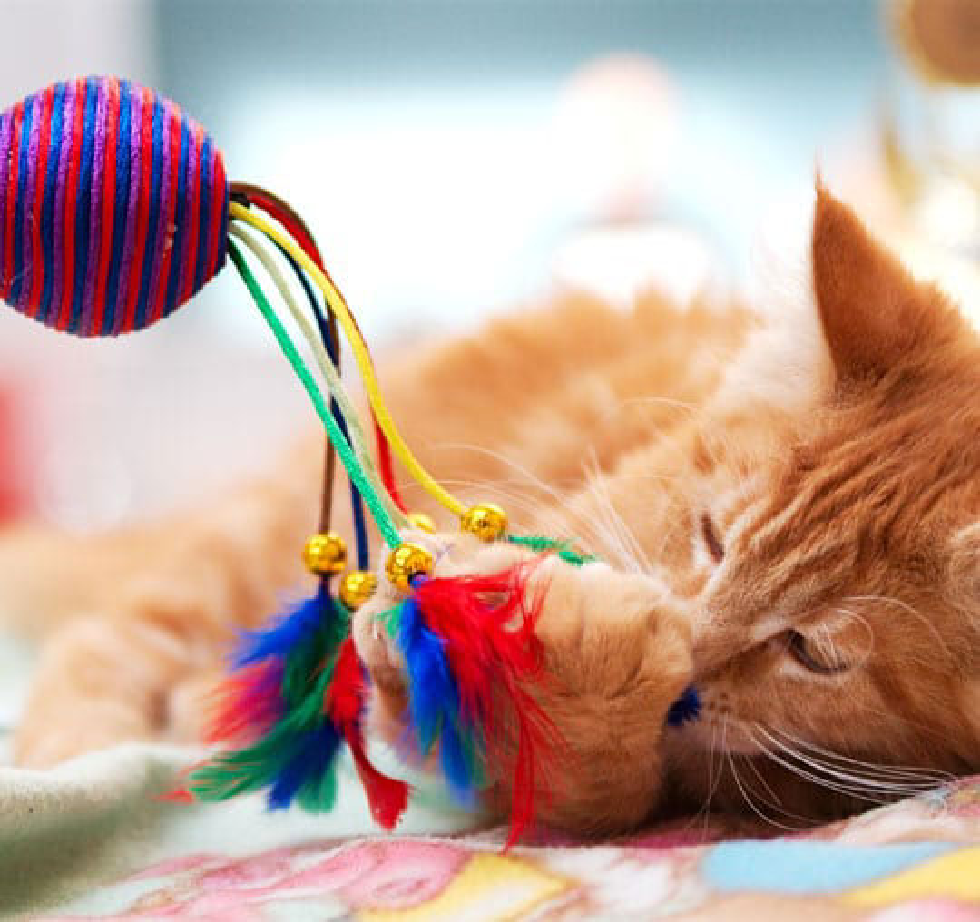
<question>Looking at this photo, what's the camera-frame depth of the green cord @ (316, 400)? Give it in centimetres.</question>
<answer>33.6 centimetres</answer>
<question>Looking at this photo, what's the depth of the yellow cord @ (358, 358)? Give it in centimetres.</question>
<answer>34.4 centimetres</answer>
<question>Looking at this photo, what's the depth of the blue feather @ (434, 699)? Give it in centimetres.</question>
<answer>32.1 centimetres</answer>
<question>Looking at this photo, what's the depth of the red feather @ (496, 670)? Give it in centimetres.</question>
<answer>32.1 centimetres</answer>
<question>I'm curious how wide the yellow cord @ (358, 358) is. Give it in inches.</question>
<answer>0.1 inches</answer>
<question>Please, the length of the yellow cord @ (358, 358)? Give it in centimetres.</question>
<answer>7.3 centimetres</answer>
